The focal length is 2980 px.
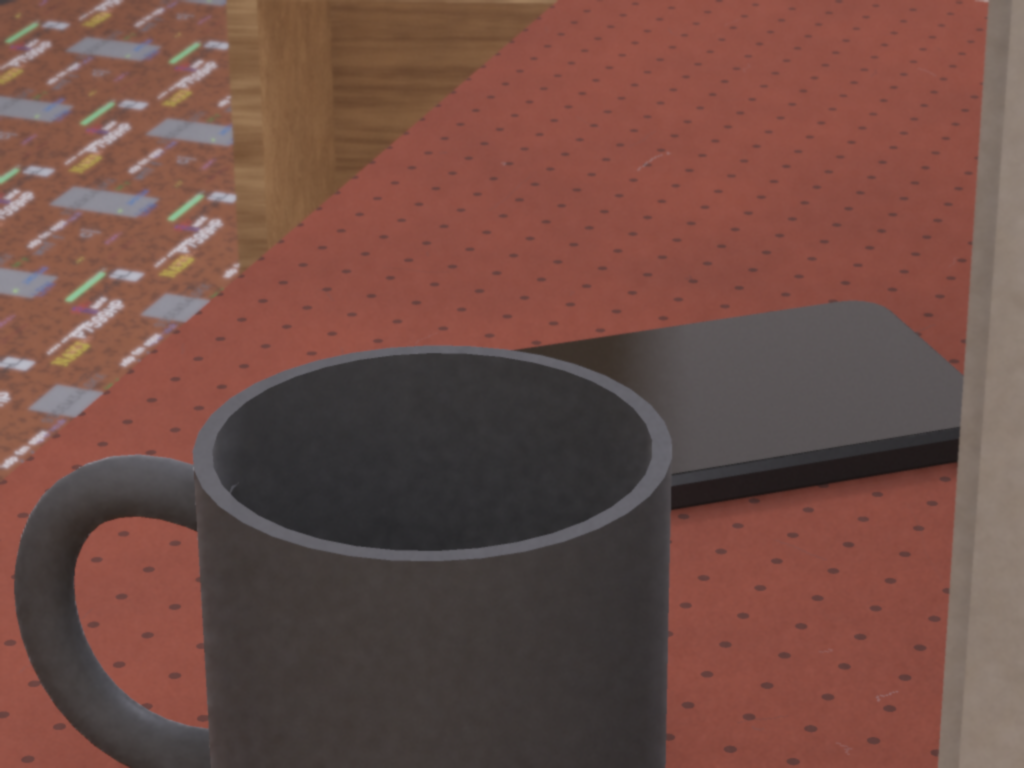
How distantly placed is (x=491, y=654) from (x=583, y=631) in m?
0.01

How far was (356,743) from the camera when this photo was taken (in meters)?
0.44

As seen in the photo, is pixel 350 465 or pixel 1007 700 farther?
pixel 350 465

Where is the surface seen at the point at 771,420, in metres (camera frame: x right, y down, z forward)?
(0.055, 0.008, 0.636)

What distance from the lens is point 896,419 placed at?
0.64 meters

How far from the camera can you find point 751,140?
81.1cm

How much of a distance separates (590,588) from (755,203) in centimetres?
34.7

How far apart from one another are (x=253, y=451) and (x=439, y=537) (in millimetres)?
42

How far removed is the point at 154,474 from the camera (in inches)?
18.53

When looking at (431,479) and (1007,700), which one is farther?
(431,479)

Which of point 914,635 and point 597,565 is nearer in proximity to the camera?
point 597,565

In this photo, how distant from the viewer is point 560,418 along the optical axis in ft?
1.59

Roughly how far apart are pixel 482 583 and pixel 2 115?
8.918 ft

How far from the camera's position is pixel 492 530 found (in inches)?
19.65

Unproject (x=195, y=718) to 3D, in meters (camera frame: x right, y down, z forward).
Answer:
(-0.058, 0.061, 0.544)

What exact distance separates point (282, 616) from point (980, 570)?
150 millimetres

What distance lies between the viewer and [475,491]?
497 mm

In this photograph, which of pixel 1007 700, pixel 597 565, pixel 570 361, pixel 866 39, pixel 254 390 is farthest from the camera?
pixel 866 39

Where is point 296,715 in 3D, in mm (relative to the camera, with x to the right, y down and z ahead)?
(-32, 49, 441)

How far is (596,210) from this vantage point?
2.512 feet

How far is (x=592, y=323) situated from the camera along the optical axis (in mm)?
702

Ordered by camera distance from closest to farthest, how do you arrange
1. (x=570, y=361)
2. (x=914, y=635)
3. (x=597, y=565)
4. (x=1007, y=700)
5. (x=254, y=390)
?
(x=1007, y=700), (x=597, y=565), (x=254, y=390), (x=914, y=635), (x=570, y=361)

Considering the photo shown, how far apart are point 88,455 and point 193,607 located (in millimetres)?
72
